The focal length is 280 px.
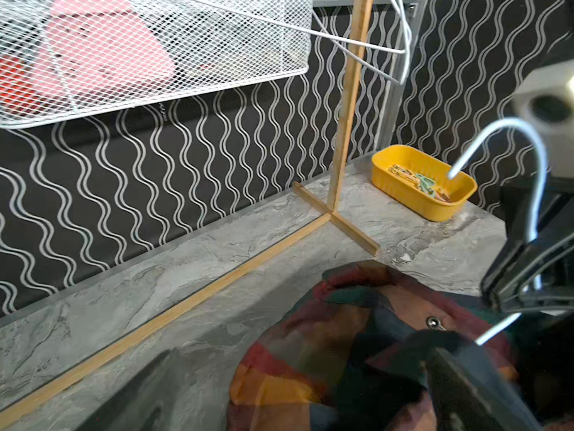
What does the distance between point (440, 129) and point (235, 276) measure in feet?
2.193

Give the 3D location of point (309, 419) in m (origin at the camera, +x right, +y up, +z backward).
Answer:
(0.020, -0.162, -0.238)

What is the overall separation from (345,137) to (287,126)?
0.200 meters

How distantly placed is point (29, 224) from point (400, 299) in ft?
1.788

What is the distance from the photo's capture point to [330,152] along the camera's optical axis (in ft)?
2.624

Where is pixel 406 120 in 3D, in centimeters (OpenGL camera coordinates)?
(37.5, 27.7, -83.7)

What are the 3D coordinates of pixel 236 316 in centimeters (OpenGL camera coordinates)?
(-8.1, -15.5, -46.9)

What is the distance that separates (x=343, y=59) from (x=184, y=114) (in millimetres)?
402

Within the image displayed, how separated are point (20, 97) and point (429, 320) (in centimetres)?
45.0

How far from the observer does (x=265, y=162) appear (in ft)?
2.181

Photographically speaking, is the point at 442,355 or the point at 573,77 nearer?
the point at 442,355

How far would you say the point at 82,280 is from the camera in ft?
1.772

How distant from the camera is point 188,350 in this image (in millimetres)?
430

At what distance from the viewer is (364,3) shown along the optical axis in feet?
1.222

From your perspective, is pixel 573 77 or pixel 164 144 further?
pixel 164 144

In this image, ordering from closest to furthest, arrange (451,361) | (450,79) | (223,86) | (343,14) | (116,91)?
(451,361), (116,91), (223,86), (343,14), (450,79)

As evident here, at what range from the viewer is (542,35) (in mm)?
512

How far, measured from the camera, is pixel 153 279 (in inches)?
20.43

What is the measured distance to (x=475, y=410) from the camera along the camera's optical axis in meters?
0.067

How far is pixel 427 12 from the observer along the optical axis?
683 millimetres

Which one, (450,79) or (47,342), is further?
(450,79)

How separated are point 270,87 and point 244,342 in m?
0.456

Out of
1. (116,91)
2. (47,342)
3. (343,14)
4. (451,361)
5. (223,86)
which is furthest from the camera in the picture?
(343,14)
